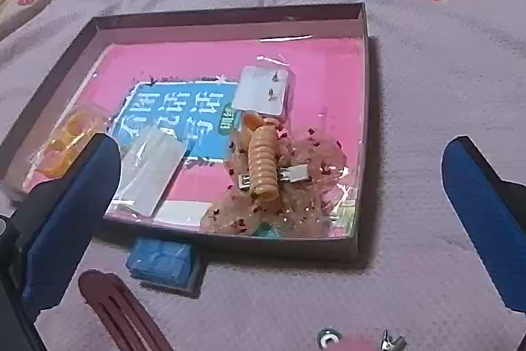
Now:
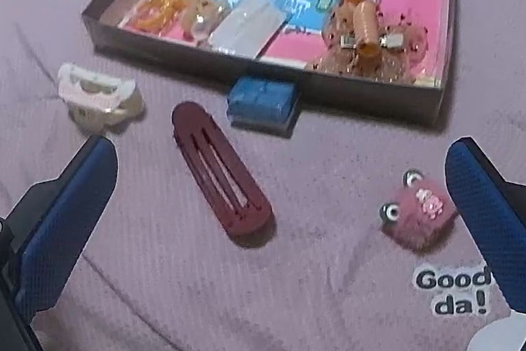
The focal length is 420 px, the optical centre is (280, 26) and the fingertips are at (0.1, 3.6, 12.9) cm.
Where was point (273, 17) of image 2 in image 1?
[172, 150]
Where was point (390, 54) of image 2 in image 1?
[295, 189]
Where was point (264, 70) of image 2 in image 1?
[157, 233]
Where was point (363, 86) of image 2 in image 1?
[263, 243]
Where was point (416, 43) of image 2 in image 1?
[329, 163]
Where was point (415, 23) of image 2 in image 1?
[326, 138]
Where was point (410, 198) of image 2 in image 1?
out of view
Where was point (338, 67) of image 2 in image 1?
[238, 214]
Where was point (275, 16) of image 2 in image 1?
[175, 148]
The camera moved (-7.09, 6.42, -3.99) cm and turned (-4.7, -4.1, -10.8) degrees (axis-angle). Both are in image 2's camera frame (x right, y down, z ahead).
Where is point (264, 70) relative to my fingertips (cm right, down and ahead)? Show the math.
Same point in image 1: (157, 233)
Lens distortion: too large to triangulate
Depth ≈ 29.0 cm
Right of the camera = (x − centre x) × depth ÷ focal length = (264 − 280) × 29.0 ÷ 420 = -1.1 cm
Down from the camera = (y − centre y) × depth ÷ focal length = (70 − 26) × 29.0 ÷ 420 = 3.0 cm
From the fingertips = (right, down, depth) − fingertips = (-1.1, 3.0, 29.0) − (0.1, 3.6, 12.9) = (-1.2, -0.6, 16.1) cm
Would closing now pinch that exact spot? no
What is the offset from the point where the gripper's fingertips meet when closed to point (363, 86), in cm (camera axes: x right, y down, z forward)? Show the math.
Same point in image 1: (263, 243)
Lens distortion: too large to triangulate
Depth ≈ 26.9 cm
Right of the camera = (x − centre x) × depth ÷ focal length = (363 − 280) × 26.9 ÷ 420 = 5.3 cm
Down from the camera = (y − centre y) × depth ÷ focal length = (86 − 26) × 26.9 ÷ 420 = 3.8 cm
From the fingertips = (right, down, depth) − fingertips = (5.3, 3.8, 26.9) − (0.1, 3.6, 12.9) = (5.2, 0.2, 14.0) cm
Would closing now pinch that exact spot? no
